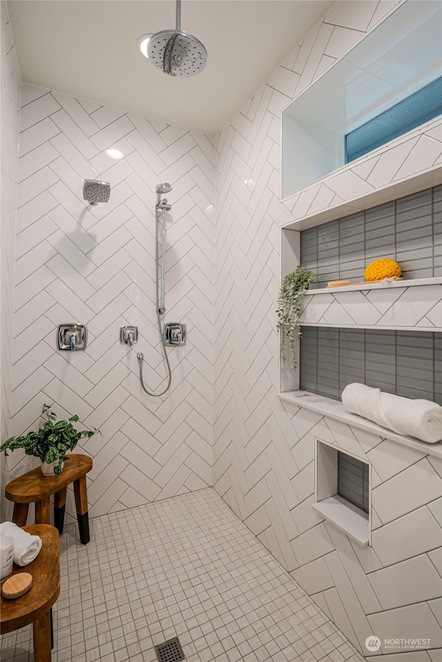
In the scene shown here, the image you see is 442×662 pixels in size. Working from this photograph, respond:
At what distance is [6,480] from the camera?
1849 millimetres

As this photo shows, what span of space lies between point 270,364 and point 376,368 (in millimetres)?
608

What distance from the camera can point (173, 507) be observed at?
230 cm

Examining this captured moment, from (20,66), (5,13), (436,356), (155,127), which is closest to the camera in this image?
(436,356)

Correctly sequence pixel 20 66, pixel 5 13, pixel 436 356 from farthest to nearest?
pixel 20 66, pixel 5 13, pixel 436 356

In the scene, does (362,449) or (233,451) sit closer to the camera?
(362,449)

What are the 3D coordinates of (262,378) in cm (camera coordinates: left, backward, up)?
(-25, -195, -29)

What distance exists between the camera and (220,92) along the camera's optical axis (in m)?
2.03

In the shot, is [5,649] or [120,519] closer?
[5,649]

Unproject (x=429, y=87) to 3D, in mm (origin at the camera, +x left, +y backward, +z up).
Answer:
(-813, -1264, 947)

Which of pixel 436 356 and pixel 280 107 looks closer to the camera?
pixel 436 356

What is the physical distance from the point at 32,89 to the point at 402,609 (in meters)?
3.13

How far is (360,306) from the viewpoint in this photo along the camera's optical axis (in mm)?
1302

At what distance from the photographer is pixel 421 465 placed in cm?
106

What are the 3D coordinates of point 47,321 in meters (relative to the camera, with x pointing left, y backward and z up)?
(1.08, -2.03, 0.06)

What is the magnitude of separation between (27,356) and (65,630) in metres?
1.36

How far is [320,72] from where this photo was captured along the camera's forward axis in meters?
1.52

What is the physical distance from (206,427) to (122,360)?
848mm

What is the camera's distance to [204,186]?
252 centimetres

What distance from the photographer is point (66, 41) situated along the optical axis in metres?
1.67

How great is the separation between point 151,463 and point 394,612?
64.4 inches

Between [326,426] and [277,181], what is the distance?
4.35 ft

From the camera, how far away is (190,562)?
177cm
